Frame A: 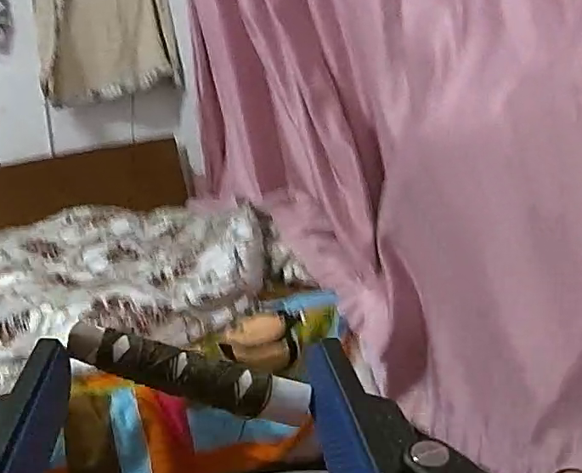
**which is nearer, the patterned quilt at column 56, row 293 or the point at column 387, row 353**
The point at column 387, row 353

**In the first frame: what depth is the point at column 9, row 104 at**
7.9 ft

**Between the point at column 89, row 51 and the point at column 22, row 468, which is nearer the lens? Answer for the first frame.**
The point at column 22, row 468

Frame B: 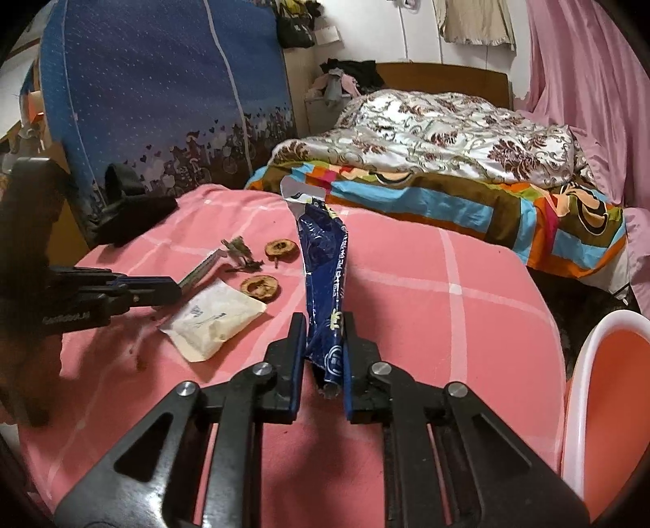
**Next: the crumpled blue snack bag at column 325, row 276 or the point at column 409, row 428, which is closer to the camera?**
The point at column 409, row 428

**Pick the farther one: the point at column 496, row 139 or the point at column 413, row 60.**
The point at column 413, row 60

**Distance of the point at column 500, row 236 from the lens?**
1.4 ft

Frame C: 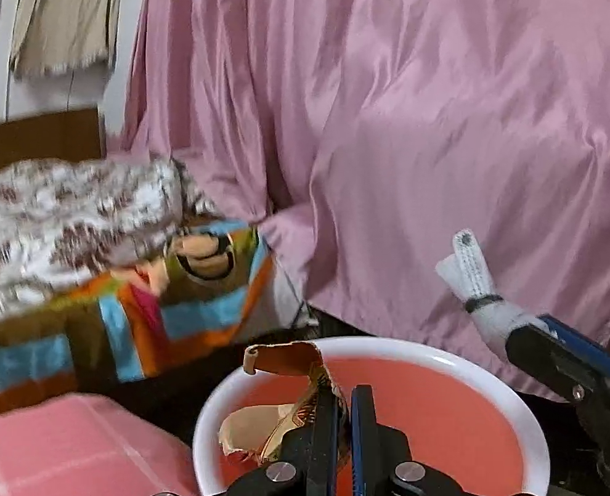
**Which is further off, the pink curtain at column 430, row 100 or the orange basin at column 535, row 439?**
The pink curtain

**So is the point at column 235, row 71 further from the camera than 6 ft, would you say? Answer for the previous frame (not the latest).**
No

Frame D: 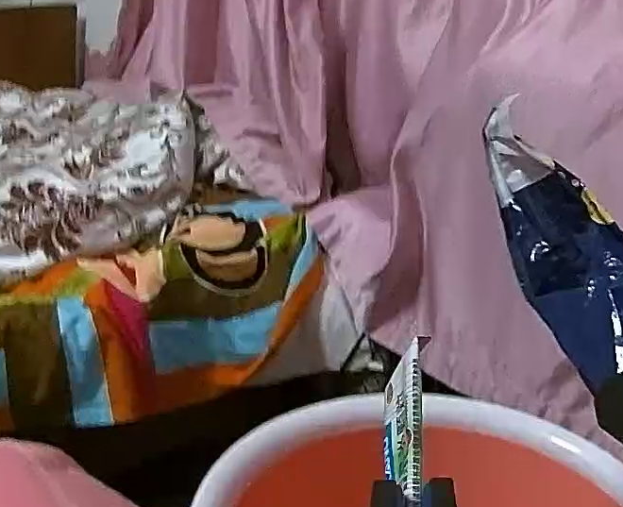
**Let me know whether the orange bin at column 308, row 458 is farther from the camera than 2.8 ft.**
No

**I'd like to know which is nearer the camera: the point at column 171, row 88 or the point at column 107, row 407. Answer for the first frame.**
The point at column 107, row 407

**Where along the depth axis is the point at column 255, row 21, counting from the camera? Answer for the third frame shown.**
3.7 ft

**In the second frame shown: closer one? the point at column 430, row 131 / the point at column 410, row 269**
The point at column 410, row 269

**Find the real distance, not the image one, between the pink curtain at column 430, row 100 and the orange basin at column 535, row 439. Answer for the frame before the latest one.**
1.6 ft

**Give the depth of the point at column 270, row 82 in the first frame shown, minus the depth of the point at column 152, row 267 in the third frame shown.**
3.0 ft

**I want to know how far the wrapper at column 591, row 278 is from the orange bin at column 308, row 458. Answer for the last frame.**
0.8 ft

